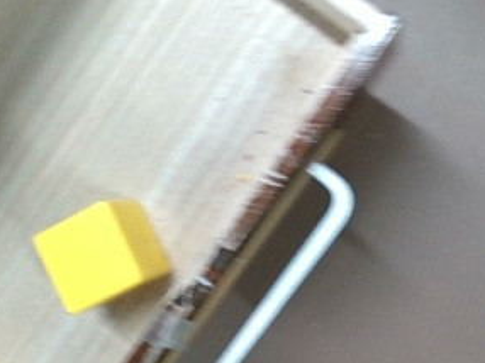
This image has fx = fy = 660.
[request] For the block located at (104, 255), is its width over 9 centimetres?
a. Yes
b. No
[reply] b
